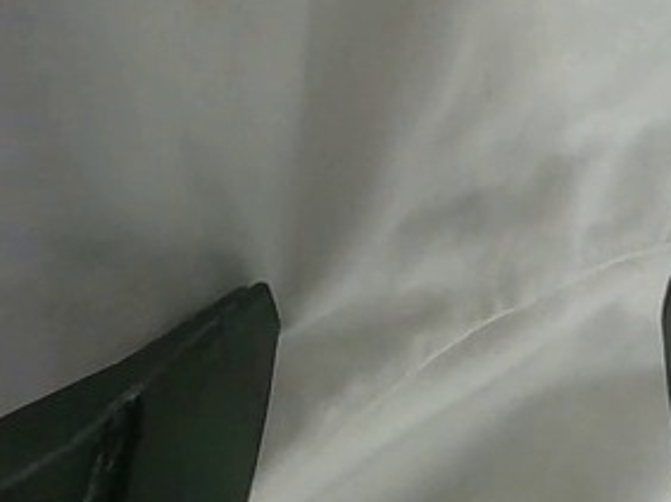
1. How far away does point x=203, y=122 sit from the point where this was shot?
roughly 141mm
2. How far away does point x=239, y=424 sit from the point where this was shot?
roughly 136mm
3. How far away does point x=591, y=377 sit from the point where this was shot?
roughly 211mm
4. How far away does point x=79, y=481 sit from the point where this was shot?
roughly 85mm
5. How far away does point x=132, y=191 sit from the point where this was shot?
roughly 139mm
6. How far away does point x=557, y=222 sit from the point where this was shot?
roughly 184mm
